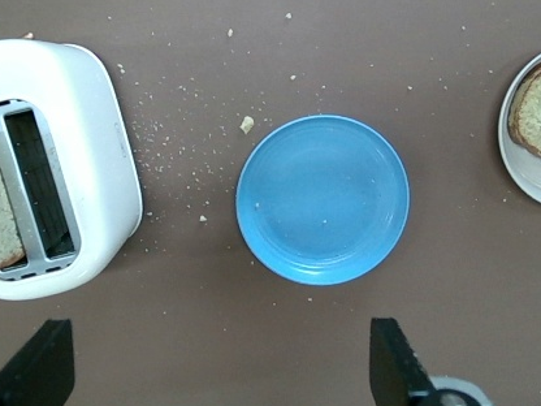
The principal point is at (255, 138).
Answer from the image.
Provide the 3D position vector of the white toaster in the camera's frame, axes x right, y down, z forward, in millimetres. Answer: (-147, -15, 429)
